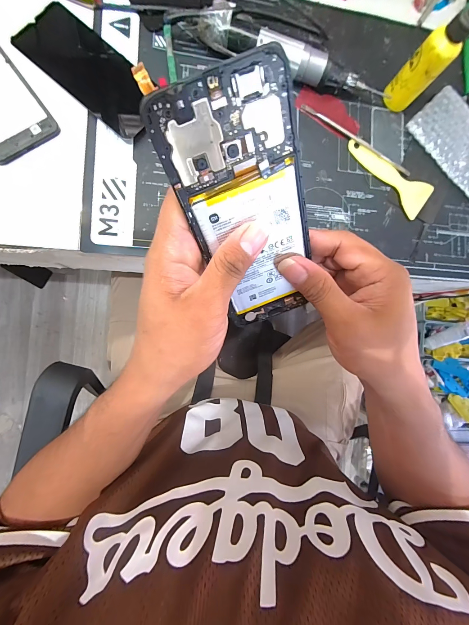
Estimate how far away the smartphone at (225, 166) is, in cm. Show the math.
Edges: (204, 71), (304, 303)
Real span across the line of sight: about 16.6 cm
Span in pixels = sqrt((304 - 204)^2 + (303 - 71)^2) = 253 px
Focal length: about 270 px
Depth = focal length * real span / span in pixels = 270 * 16.6 / 253 = 17.7 cm
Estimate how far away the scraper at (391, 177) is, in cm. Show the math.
Edges: (347, 143), (432, 193)
Real span across the line of sight: about 12.6 cm
Span in pixels = sqrt((432 - 347)^2 + (193 - 143)^2) = 99 px
Depth = focal length * real span / span in pixels = 270 * 12.6 / 99 = 34.4 cm
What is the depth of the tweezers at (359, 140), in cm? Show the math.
Edges: (301, 105), (410, 174)
Real span across the line of sight: about 16.2 cm
Span in pixels = sqrt((410 - 301)^2 + (174 - 105)^2) = 129 px
Depth = focal length * real span / span in pixels = 270 * 16.2 / 129 = 33.9 cm
